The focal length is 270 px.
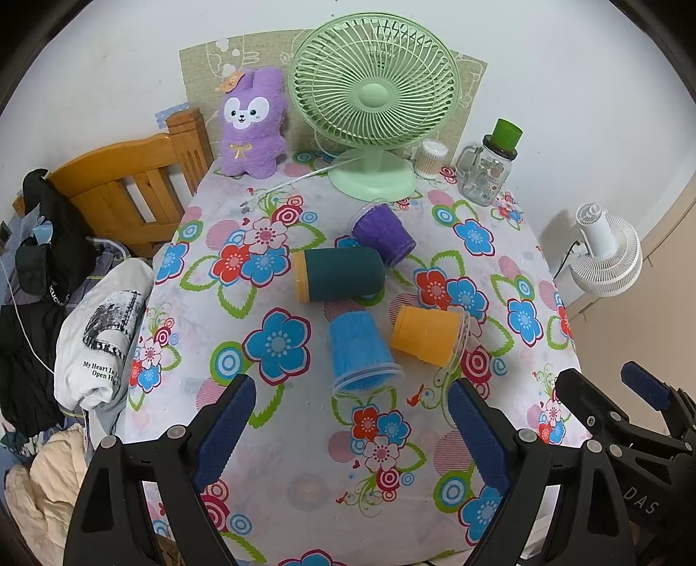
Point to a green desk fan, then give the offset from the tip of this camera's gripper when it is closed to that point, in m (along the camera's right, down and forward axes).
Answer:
(372, 100), offset (0.027, -0.277, 0.122)

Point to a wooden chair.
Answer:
(108, 163)

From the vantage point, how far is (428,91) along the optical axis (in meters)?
0.237

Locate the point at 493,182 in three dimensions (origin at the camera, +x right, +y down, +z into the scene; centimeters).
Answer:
(27.7, -23.5, 42.8)

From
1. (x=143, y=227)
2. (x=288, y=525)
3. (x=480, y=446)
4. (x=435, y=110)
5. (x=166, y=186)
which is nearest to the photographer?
(x=480, y=446)

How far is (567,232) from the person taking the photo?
71.9cm

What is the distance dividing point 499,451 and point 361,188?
458 millimetres

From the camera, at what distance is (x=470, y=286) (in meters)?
0.386

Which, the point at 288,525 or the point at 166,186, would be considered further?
the point at 166,186

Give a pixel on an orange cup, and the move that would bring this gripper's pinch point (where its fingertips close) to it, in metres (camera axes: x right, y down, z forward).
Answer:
(429, 334), offset (0.086, -0.001, 0.150)

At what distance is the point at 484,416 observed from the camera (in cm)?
8.3

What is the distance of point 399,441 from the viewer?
0.275 metres

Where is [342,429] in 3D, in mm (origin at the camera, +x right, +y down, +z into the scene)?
(-9, 142, 278)

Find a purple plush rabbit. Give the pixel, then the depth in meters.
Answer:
[252, 126], 0.375 meters

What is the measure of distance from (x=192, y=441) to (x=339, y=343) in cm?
21.2

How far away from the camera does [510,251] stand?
43.4cm

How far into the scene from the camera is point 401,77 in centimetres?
22.5

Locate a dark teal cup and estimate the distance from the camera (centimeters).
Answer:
[338, 274], 31.3 centimeters

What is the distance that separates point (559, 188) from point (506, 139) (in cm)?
40.5

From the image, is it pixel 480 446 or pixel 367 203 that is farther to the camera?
pixel 367 203

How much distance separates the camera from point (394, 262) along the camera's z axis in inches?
14.59

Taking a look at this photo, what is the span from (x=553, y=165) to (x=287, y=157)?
694mm

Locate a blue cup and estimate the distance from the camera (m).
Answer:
[360, 352], 0.259 m
